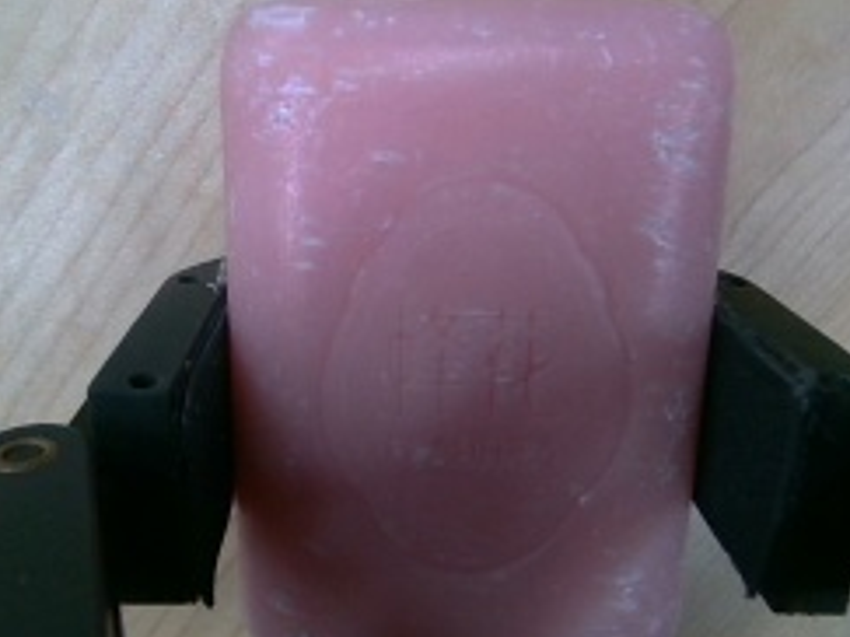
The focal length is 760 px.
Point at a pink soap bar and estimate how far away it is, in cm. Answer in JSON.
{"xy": [473, 138], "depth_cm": 6.9}
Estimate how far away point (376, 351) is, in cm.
7.3
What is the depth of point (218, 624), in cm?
13.0
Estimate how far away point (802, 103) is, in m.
0.108
